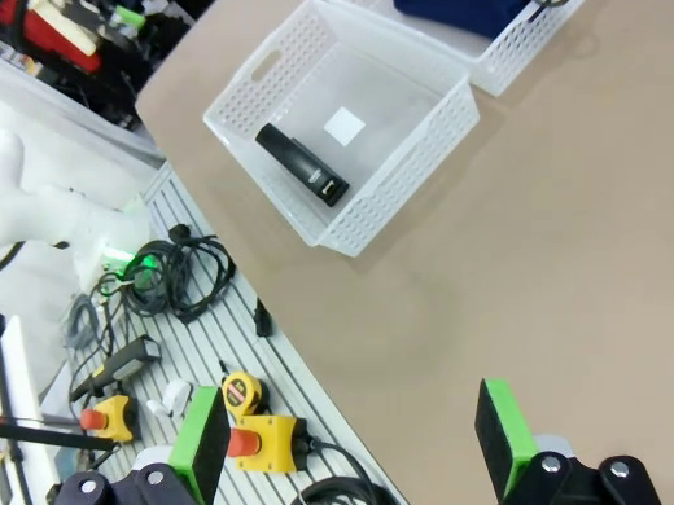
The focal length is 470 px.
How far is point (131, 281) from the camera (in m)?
0.835
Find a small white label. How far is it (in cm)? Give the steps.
Position in the image: (345, 126)
Opposite edges: (333, 138), (354, 113)
Size in the image = sqrt((354 - 333)^2 + (138 - 113)^2) = 33 px
Physical size ≈ 3.9 cm
Depth = focal length * physical size / size in the image = 470 * 3.9 / 33 = 55.5 cm
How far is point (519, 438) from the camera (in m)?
0.101
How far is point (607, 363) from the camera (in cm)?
32.4
